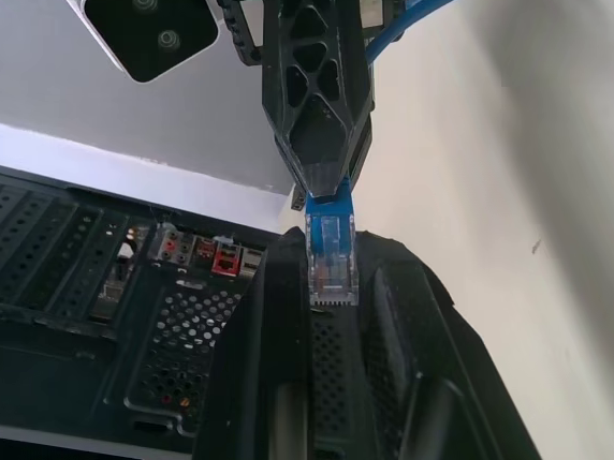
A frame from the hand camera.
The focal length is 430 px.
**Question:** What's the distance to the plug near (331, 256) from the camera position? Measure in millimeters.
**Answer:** about 89 millimeters

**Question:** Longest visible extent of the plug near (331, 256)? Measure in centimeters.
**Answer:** about 2 centimeters

